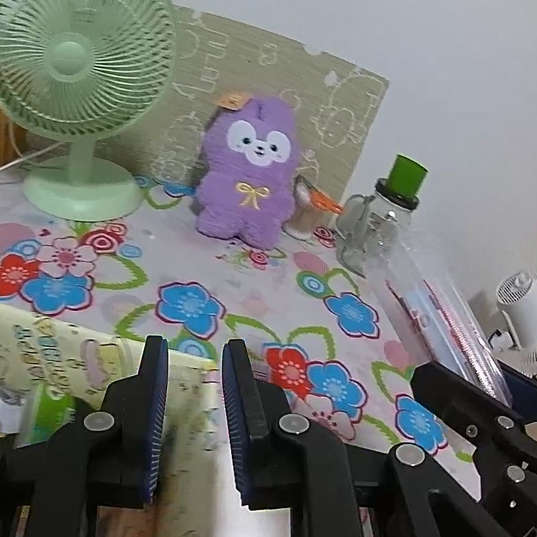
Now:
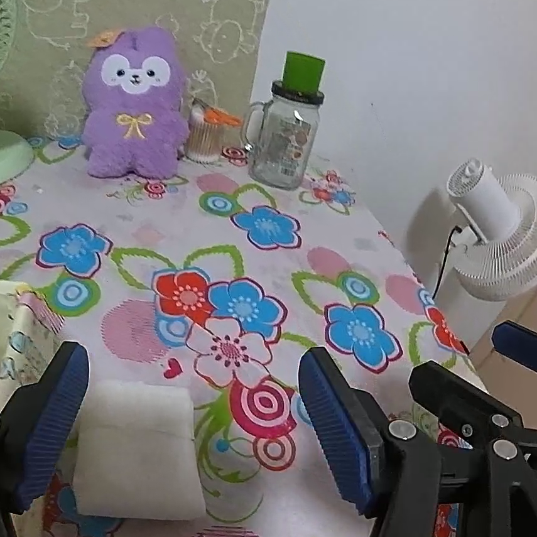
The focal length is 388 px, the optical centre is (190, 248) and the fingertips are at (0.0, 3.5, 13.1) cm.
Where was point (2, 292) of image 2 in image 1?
[188, 365]
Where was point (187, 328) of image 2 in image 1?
[292, 401]
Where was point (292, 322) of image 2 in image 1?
[371, 406]
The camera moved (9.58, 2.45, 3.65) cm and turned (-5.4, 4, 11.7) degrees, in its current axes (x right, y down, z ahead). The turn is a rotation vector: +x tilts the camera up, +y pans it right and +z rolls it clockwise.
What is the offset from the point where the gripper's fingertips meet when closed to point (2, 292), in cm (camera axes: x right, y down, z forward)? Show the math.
Same point in image 1: (188, 365)
Lens distortion: too large to triangulate
Depth by eye ≈ 19.0 cm
Right of the camera ≈ -10.1 cm
Down from the camera ≈ 2.4 cm
Offset = (right, down, depth) - fingertips = (-10.1, 2.4, 19.0) - (0.0, 3.5, 13.1) = (-10.1, -1.1, 5.9) cm
Between the fingers? no
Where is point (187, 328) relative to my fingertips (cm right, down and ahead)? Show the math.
Same point in image 1: (292, 401)
Lens distortion: too large to triangulate
Depth by eye ≈ 30.7 cm
Right of the camera = (x - centre x) * depth / focal length = (187 - 190) * 30.7 / 388 = -0.2 cm
Down from the camera = (y - centre y) * depth / focal length = (328 - 248) * 30.7 / 388 = 6.3 cm
Offset = (right, down, depth) - fingertips = (-0.2, 6.3, 30.7) - (0.0, 3.5, 13.1) = (-0.2, 2.8, 17.6) cm
Between the fingers? no
